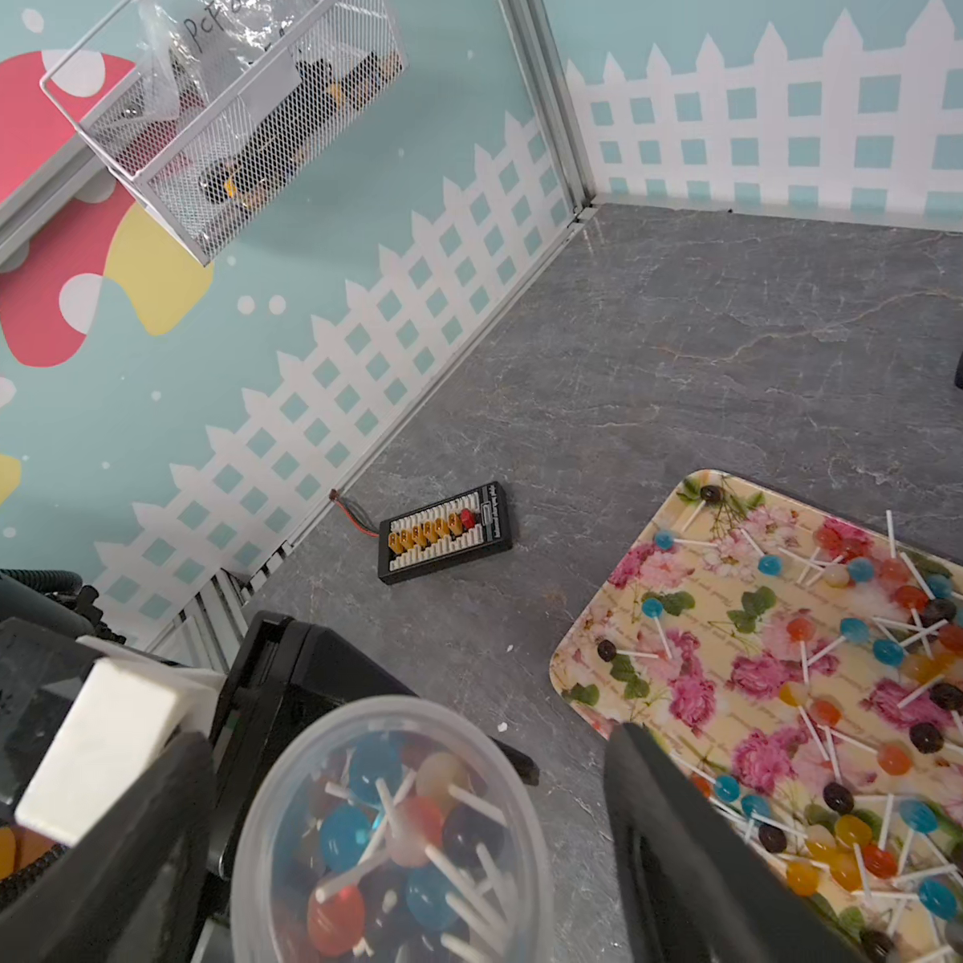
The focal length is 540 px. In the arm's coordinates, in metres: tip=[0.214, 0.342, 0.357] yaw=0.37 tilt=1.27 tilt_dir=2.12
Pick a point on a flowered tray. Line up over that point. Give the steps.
Flowered tray: pixel (586, 659)
Spot straight below the gripper: (701, 947)
Gap right in the image ≈ -0.028 m
Gap up in the image ≈ 0.164 m
Image right, in the arm's axes = (cos(yaw), sin(yaw)) = (cos(0.37), sin(0.37)) = (0.932, 0.362)
Image up, in the arm's axes = (-sin(yaw), cos(yaw)) = (-0.362, 0.932)
Move = gap right × image right + gap up × image up = -0.028 × (0.932, 0.362) + 0.164 × (-0.362, 0.932) = (-0.085, 0.143) m
Target = tip + move = (0.214, 0.342) + (-0.085, 0.143) = (0.129, 0.485) m
Length of the move = √((-0.085)² + 0.143²) = 0.166 m
Lined up before moving (within 0.02 m)? 0.166 ≥ 0.02, so no
